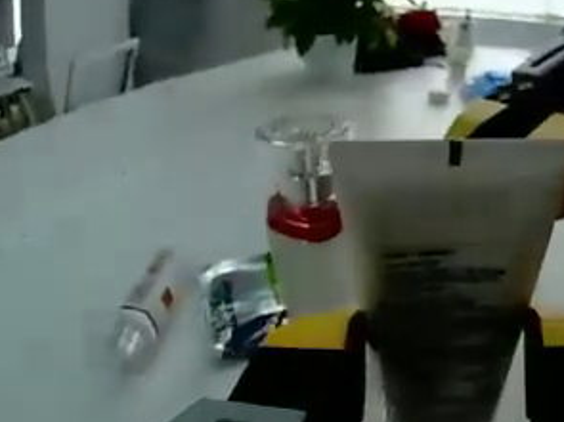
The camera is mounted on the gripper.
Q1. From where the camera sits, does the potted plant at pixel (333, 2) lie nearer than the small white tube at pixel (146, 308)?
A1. nope

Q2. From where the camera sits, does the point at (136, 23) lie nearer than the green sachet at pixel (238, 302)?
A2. nope

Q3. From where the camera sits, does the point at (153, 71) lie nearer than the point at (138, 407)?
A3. nope

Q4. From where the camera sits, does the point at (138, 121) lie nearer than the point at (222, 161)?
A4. nope

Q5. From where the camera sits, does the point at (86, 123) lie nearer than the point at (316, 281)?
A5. nope

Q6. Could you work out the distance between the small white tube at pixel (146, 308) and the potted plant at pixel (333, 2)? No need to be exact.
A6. I'd say 0.85 metres.

